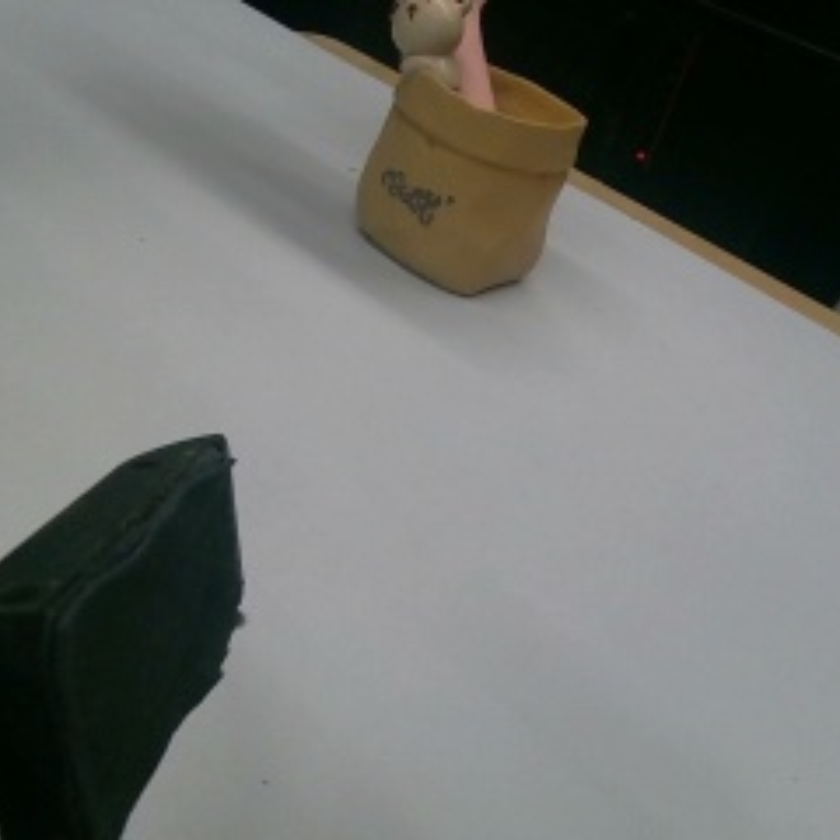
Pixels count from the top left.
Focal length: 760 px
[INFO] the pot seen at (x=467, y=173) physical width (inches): 3.1
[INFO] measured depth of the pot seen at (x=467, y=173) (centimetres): 29.4
